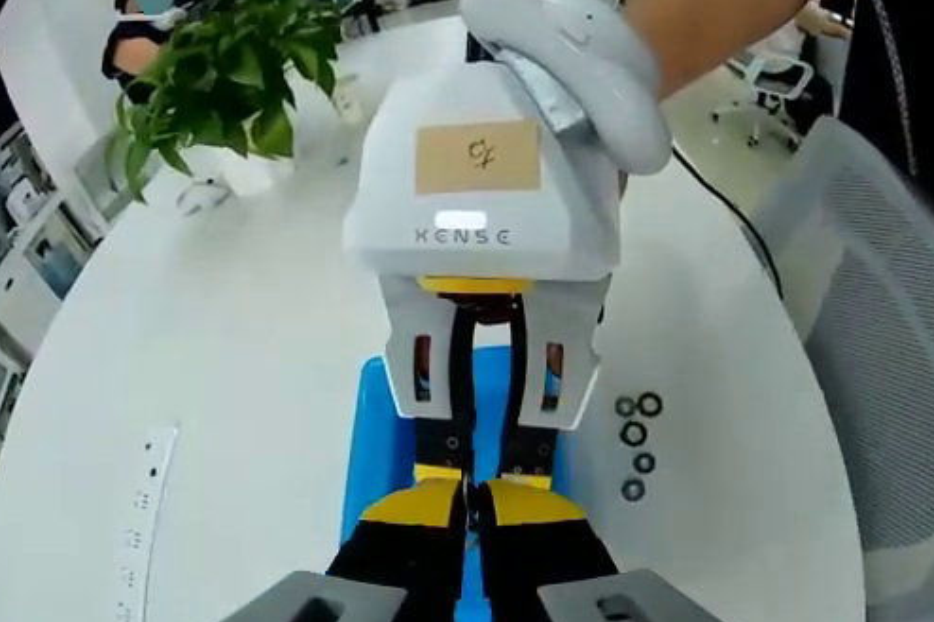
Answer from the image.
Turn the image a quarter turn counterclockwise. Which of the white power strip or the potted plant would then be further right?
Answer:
The white power strip
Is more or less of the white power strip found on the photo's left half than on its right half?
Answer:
More
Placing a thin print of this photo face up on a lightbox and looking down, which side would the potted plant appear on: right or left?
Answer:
Left
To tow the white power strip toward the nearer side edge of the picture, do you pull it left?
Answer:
Yes
